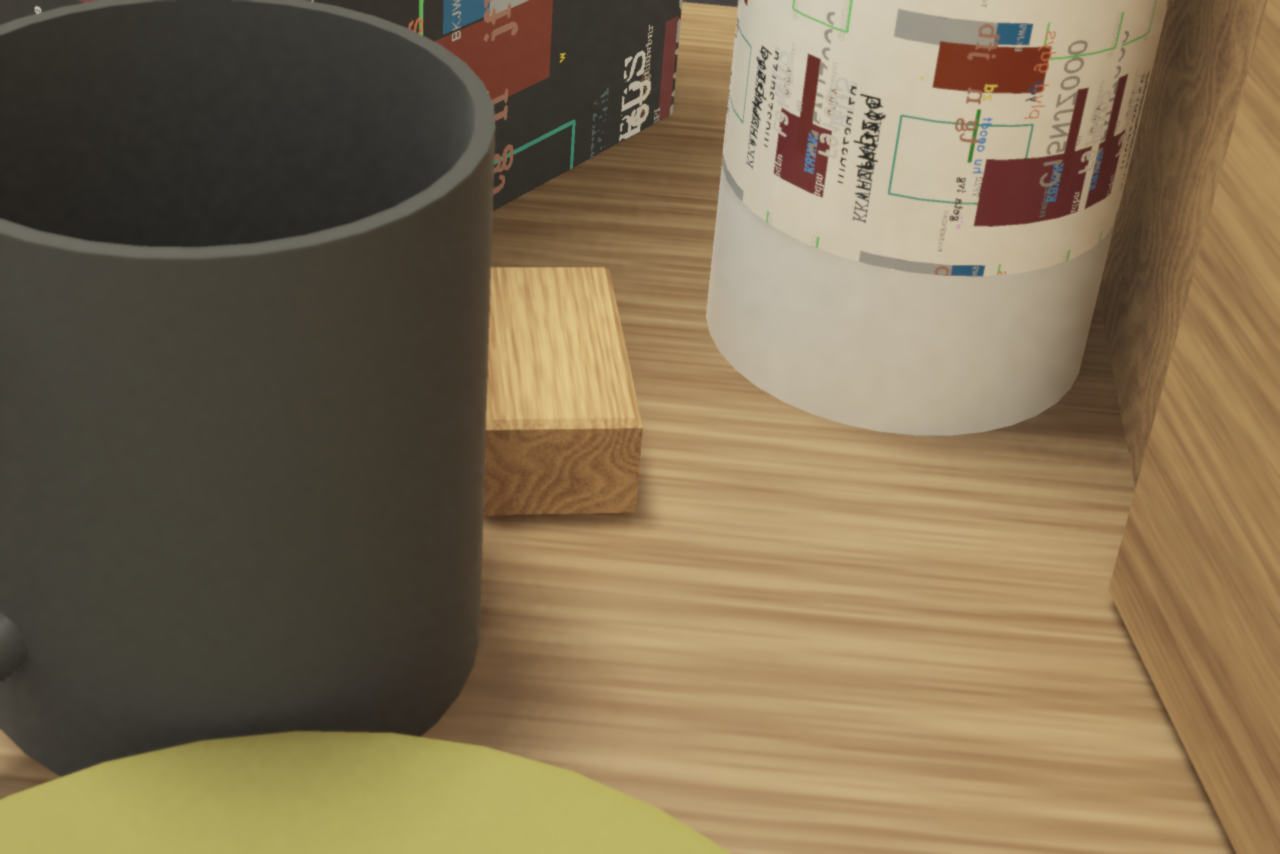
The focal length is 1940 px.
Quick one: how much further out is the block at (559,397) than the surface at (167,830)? 8.8 centimeters behind.
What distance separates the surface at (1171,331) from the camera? That's 39.2 centimeters.
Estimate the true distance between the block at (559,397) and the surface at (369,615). About 8.5 centimeters.
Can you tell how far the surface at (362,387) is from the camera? Maybe 28.1 centimeters.
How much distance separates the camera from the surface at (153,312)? Approximately 26.2 centimeters.
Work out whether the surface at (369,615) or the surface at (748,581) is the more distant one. My answer is the surface at (748,581).
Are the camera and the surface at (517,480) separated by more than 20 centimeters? Yes.
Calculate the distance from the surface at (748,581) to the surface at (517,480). That's roughly 4.9 centimeters.
